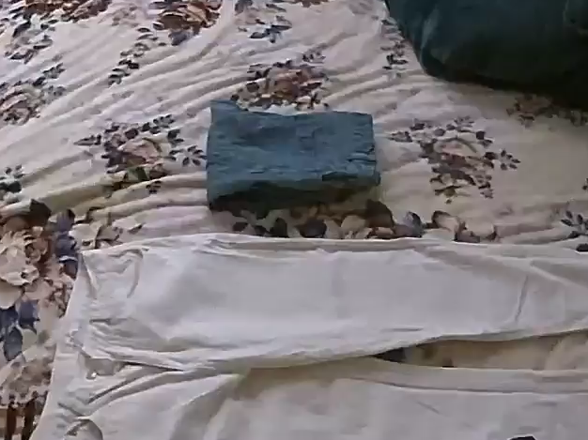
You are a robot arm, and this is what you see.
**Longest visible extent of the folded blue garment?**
11.4 inches

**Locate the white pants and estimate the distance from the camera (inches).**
column 340, row 357, 30.8 inches

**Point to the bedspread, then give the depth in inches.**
column 98, row 76, 44.9 inches

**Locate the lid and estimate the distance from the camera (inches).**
This photo doesn't show any lid.

